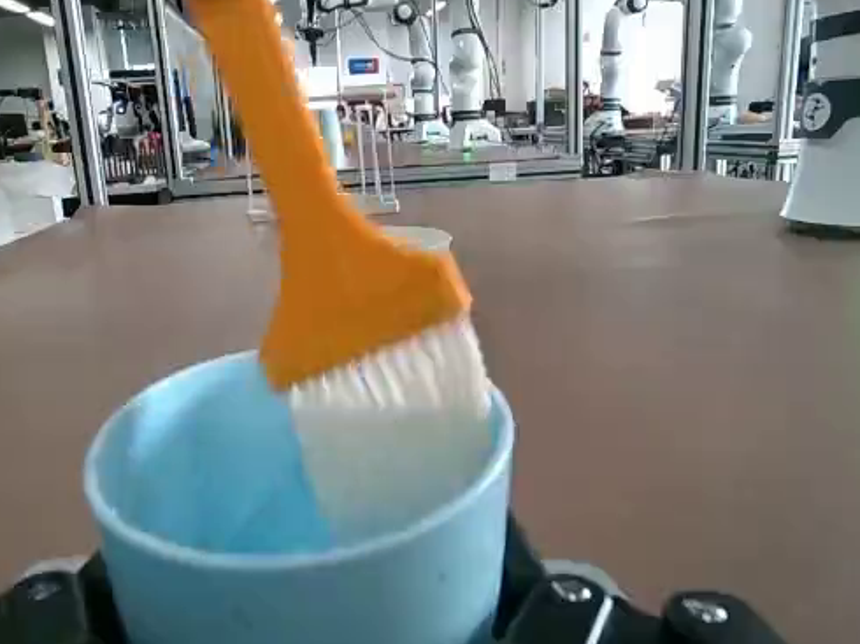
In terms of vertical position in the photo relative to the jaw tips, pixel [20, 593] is further down.
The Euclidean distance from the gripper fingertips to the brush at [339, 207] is 8.0 cm.
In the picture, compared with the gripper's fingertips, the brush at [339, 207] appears higher.
